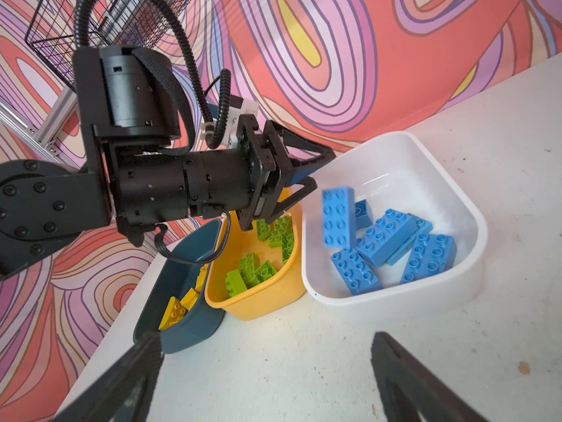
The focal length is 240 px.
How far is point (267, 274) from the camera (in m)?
0.361
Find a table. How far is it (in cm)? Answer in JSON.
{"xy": [303, 369], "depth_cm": 25.8}
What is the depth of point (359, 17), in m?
0.399
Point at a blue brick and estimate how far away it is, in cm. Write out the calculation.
Location: (340, 217)
Endpoints: (322, 218), (355, 217)
Apparent size = √((355 − 322)² + (218 − 217)²) = 33 px
Physical size ≈ 4.0 cm
Distance = focal length × physical size / apparent size = 240 × 4.0 / 33 = 29.1 cm
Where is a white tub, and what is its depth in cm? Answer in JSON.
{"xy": [395, 303], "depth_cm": 20.2}
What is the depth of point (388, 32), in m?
0.401
